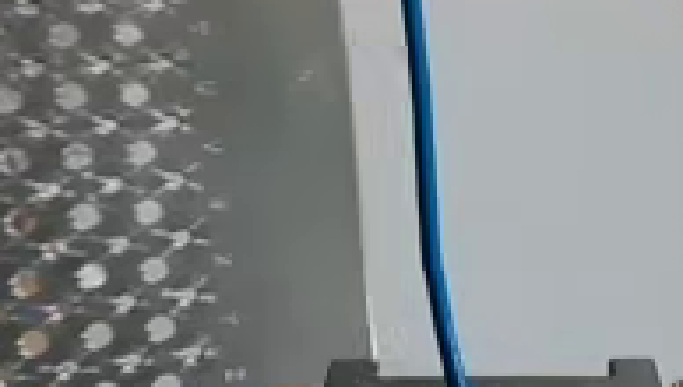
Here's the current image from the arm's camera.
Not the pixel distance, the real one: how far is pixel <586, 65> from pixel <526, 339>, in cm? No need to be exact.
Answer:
11cm
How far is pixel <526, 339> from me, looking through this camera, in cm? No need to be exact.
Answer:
40cm
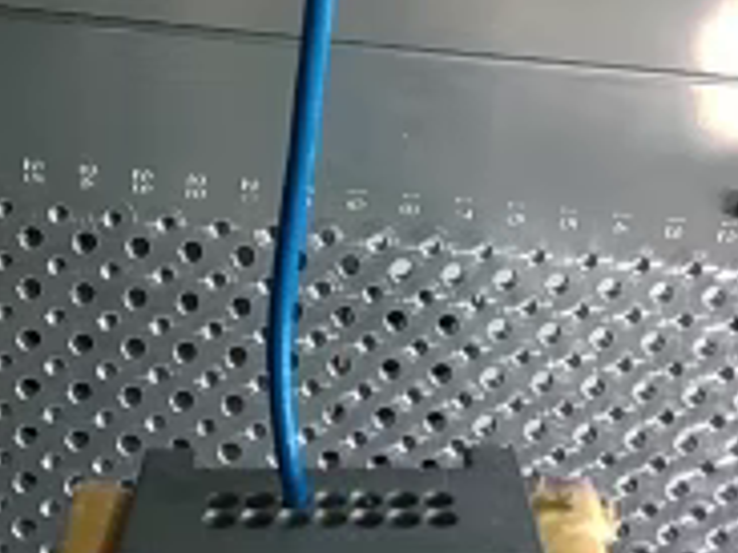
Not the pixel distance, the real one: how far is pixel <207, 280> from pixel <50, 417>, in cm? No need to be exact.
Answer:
8cm
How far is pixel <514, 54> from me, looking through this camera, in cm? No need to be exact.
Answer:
45cm
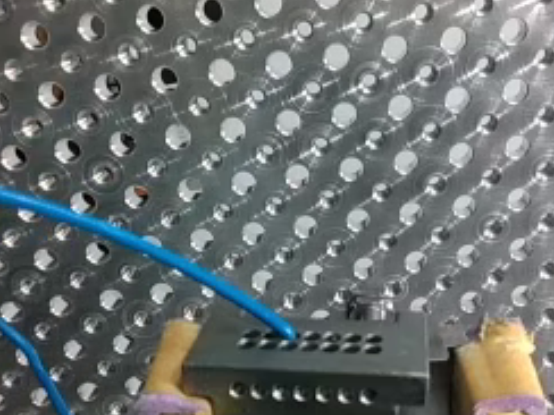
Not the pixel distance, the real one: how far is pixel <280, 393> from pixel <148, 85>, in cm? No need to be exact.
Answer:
17cm
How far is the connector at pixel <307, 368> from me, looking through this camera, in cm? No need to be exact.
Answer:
11cm
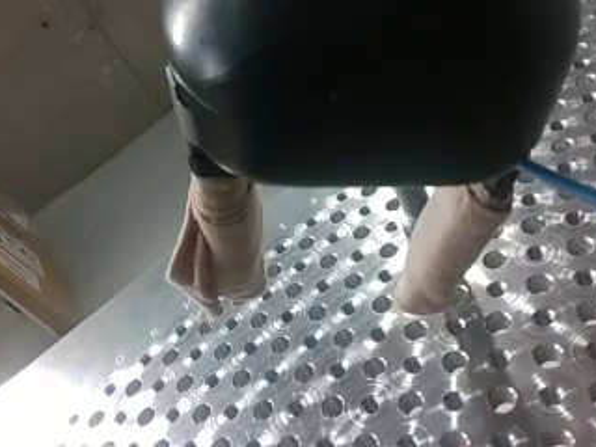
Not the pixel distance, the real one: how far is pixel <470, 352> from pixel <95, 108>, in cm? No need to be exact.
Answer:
228cm
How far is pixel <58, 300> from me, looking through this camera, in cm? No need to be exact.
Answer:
152cm
